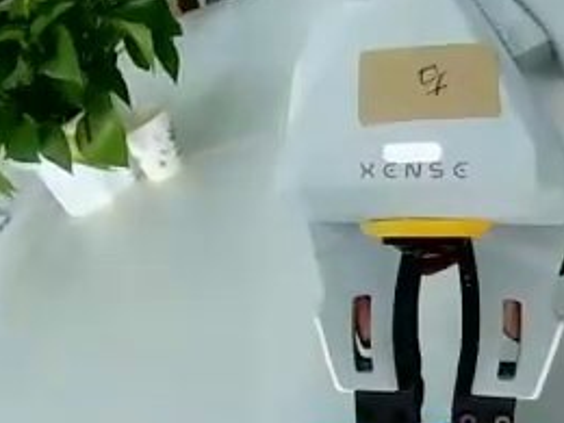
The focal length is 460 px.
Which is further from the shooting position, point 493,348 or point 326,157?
point 493,348

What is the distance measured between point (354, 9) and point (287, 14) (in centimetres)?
106.3

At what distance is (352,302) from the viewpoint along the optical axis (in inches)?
5.92

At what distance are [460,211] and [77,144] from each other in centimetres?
46.5

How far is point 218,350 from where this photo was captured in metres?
0.329

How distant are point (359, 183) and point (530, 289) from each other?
3.22 inches

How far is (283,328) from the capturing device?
324mm

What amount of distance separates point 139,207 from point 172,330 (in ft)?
0.712

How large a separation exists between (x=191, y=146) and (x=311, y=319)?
0.364 metres

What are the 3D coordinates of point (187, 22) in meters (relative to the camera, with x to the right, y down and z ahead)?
(-0.343, -0.614, 1.410)

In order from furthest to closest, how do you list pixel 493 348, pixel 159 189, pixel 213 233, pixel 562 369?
pixel 159 189 → pixel 213 233 → pixel 562 369 → pixel 493 348

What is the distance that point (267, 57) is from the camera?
2.658 ft

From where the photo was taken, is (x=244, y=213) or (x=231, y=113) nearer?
(x=244, y=213)

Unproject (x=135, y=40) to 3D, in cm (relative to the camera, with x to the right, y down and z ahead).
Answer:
(-16.7, -18.3, 45.6)

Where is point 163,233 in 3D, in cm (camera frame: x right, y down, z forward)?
(-12.6, 1.9, 47.2)

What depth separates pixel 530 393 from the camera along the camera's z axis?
0.125 meters

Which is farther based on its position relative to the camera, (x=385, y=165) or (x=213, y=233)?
(x=213, y=233)

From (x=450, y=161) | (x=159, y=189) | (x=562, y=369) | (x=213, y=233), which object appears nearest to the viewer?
(x=450, y=161)

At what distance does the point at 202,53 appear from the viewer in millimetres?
997

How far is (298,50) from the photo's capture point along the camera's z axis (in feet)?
2.606

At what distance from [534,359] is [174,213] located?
0.424 meters

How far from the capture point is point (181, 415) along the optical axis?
296mm

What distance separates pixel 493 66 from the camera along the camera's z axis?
7.2 cm
